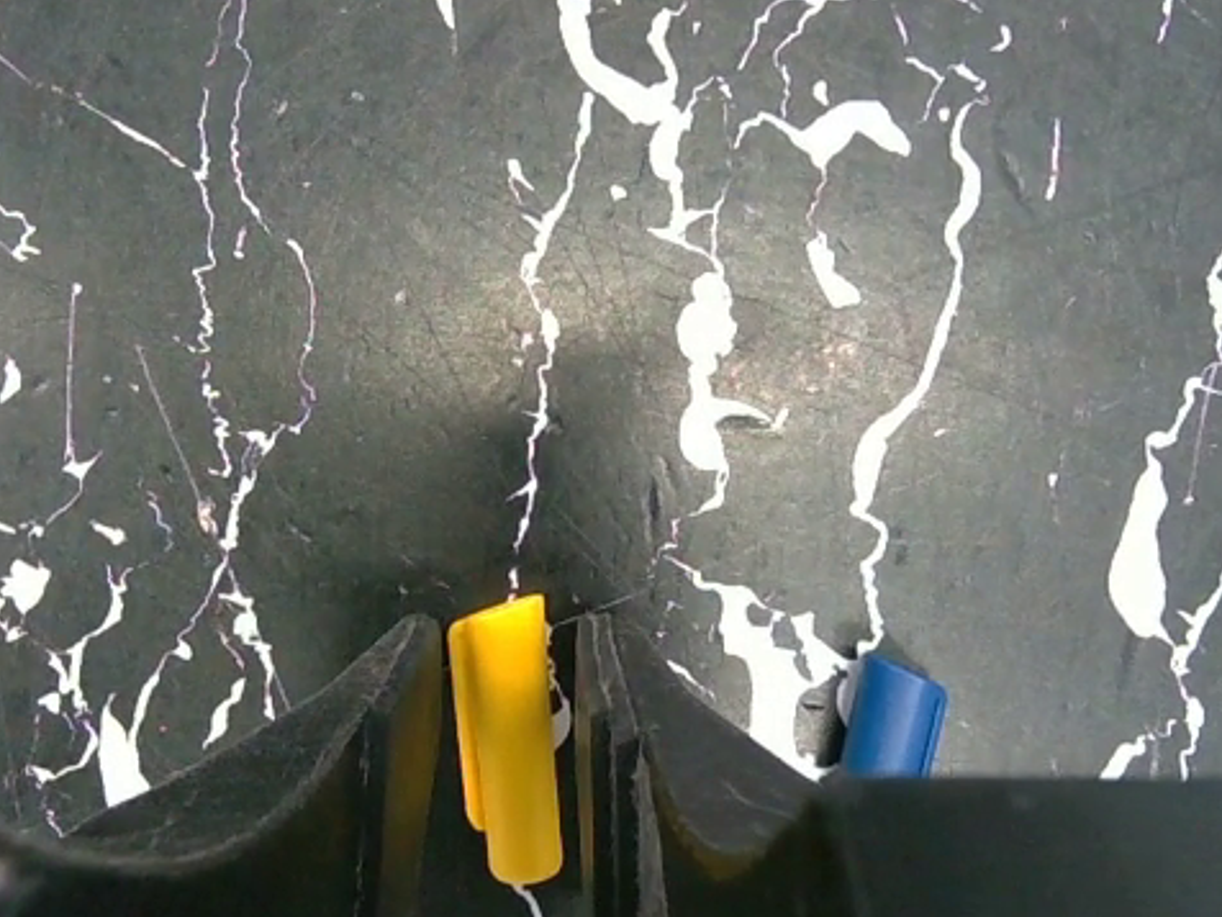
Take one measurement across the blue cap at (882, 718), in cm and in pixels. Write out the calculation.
Actual span ≈ 1.3 cm
Opposite edges: (850, 712), (940, 730)
Span in the image = √((940 - 850)² + (730 - 712)²) = 92 px
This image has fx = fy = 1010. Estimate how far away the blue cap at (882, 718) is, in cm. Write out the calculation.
Depth = focal length · actual span / span in the image = 1010 · 1.3 / 92 = 14.3 cm
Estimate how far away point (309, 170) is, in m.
0.15
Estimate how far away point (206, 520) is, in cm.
15.1
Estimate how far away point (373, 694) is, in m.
0.11
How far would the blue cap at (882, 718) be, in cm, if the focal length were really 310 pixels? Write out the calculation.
Depth = focal length · actual span / span in the image = 310 · 1.3 / 92 = 4.4 cm
